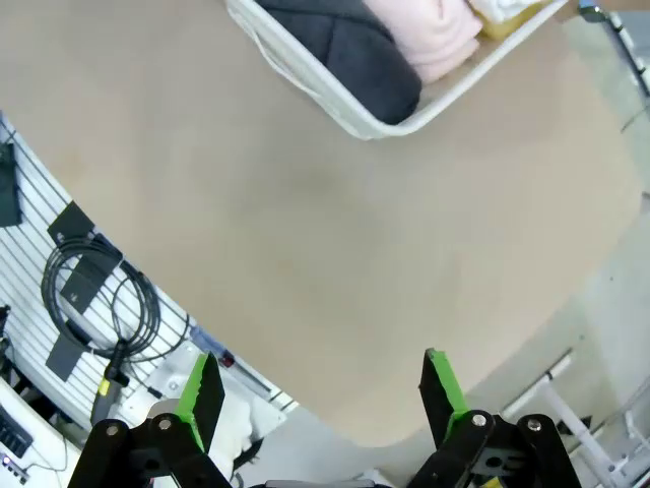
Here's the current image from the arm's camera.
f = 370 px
Which would the camera see as farther away: the point at [543, 202] or the point at [525, 53]?
=> point at [543, 202]
checking depth order, the point at [301, 251] or the point at [71, 341] nearer the camera?
=> point at [301, 251]
If you measured straight from the point at [301, 251] to the point at [71, 341] with a ruler, what would you get, in millimeters? Leave out the unit.
=> 489
Which is closest to the camera between the point at [212, 228] and the point at [465, 458]?
=> point at [465, 458]
How far is the point at [269, 130] from me, looking through this camera, in millimeters? Leave out the unit.
=> 368
